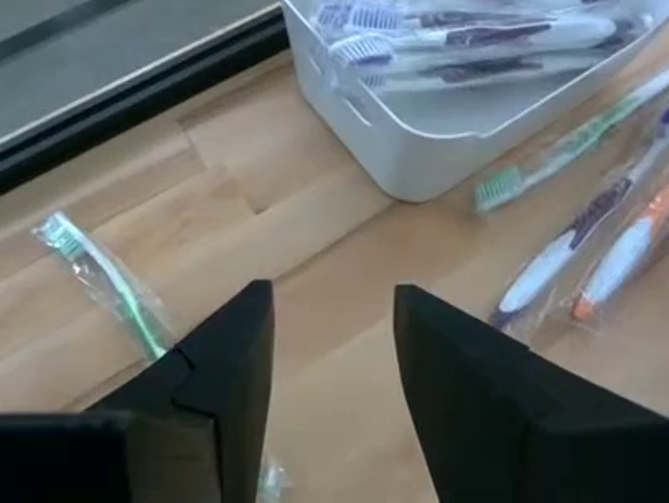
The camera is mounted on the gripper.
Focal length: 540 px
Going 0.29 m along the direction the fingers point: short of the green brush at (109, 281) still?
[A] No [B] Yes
A
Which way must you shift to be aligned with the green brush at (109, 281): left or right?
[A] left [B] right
A
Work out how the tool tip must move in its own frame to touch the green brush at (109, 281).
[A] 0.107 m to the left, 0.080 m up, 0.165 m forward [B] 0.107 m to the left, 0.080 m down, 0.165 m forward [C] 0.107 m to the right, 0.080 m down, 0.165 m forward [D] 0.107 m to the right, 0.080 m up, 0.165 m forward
B
